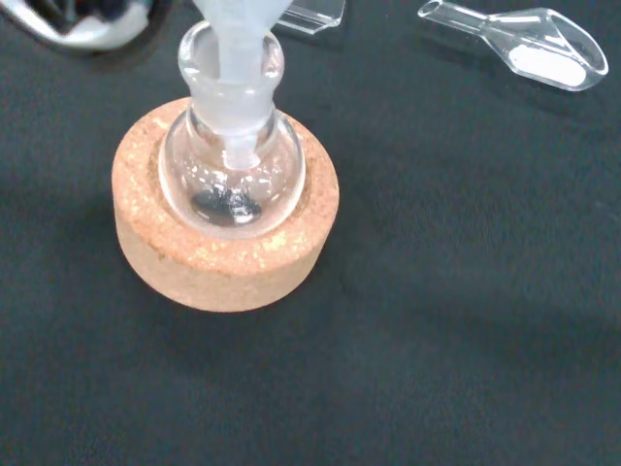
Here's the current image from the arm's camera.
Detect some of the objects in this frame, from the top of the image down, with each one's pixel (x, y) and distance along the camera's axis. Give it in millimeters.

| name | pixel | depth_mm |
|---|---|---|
| shiny metal object | [57, 23] | 261 |
| clear weighing scoop | [541, 45] | 320 |
| white powder | [564, 70] | 324 |
| round-bottom glass flask | [232, 166] | 184 |
| cork ring stand | [189, 267] | 184 |

